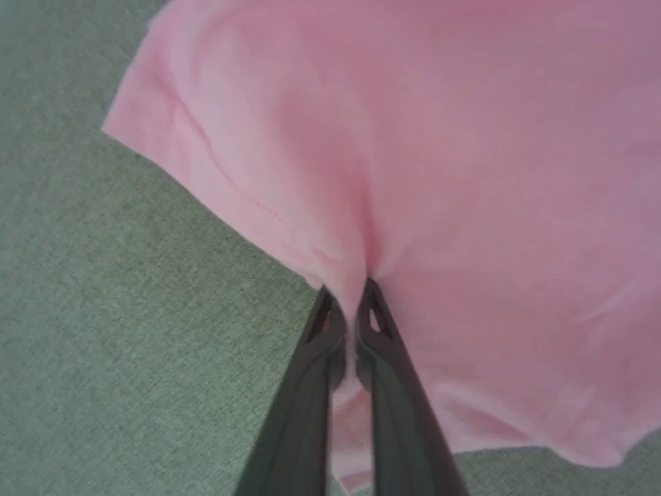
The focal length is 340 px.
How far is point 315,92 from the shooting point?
10.2cm

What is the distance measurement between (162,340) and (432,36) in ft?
0.498

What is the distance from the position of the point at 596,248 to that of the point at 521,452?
77 mm

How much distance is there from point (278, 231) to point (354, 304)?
35mm

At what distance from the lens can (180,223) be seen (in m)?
0.135

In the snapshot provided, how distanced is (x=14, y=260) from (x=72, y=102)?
7.5 centimetres

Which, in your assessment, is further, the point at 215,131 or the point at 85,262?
the point at 85,262

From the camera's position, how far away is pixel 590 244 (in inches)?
3.76

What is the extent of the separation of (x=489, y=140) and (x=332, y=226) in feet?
0.180

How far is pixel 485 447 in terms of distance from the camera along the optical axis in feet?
0.350

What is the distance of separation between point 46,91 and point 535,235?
198mm

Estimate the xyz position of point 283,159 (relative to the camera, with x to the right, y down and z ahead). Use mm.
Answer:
(-14, -27, 103)

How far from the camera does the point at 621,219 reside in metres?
0.092

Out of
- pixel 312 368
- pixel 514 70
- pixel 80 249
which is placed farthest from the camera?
pixel 80 249

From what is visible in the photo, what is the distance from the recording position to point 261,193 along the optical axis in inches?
4.21

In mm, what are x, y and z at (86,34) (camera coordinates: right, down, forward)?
(-99, -86, 138)

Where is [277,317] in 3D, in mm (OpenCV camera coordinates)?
(-20, 27, 133)

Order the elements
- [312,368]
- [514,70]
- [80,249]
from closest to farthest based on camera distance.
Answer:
1. [312,368]
2. [514,70]
3. [80,249]

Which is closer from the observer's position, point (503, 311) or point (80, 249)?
point (503, 311)

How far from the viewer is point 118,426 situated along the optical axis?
0.157 meters

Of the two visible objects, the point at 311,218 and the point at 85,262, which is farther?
the point at 85,262

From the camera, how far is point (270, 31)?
0.103m

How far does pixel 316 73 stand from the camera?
10.2cm
